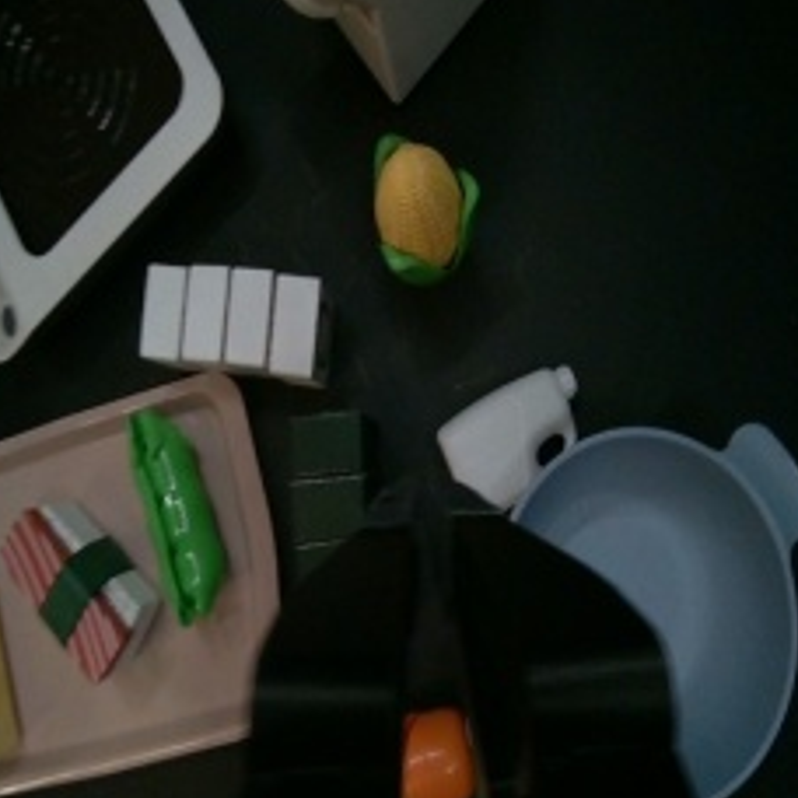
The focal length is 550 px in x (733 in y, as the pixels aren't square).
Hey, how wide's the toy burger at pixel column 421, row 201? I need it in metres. 0.043 metres
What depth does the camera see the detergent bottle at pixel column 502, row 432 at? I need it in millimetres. 260 millimetres
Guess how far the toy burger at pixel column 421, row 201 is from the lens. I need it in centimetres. 22.4 centimetres
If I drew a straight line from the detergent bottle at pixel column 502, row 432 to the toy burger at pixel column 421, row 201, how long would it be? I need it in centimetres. 8.9 centimetres
